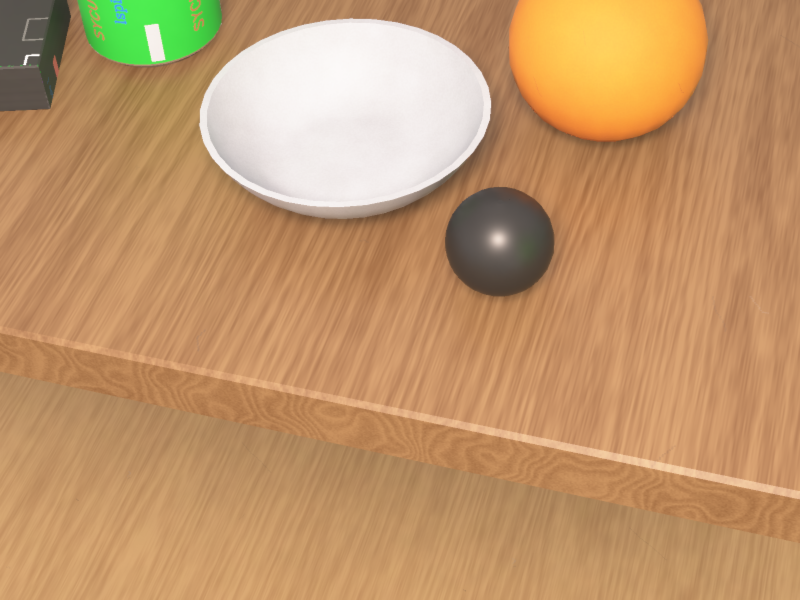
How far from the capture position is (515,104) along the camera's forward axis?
65.2cm

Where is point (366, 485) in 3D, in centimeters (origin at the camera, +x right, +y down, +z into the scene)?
(-3.1, 16.9, 131.4)

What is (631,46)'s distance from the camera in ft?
1.89

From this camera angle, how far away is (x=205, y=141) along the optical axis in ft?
1.95

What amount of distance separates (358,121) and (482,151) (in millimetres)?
58

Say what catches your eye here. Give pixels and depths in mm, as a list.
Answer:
- ball (499,241): 541 mm

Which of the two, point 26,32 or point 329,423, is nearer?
point 329,423

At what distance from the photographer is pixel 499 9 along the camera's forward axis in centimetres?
70.2

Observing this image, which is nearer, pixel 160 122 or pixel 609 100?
pixel 609 100

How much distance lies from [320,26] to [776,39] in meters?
0.21

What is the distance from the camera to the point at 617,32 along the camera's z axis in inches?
22.65

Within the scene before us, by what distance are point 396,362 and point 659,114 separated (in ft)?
0.51

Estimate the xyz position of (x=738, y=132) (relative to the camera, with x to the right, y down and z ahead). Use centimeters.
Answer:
(14.9, -7.4, 63.3)

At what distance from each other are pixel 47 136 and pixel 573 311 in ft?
0.84

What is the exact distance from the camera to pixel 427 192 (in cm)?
58.0

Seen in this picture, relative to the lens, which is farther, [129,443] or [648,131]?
[129,443]

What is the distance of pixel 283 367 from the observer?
55.2 cm

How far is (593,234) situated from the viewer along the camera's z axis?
0.59 metres
